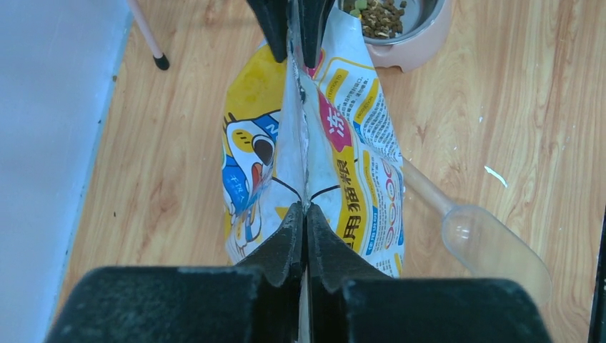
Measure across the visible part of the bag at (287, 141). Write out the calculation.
True size ≈ 15.4 cm
Endpoints: (224, 141), (397, 142)
Size in the image = √((397 − 224)² + (142 − 141)²) = 173 px
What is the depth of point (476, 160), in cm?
37.2
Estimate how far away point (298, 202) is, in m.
0.15
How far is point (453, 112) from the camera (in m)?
0.39
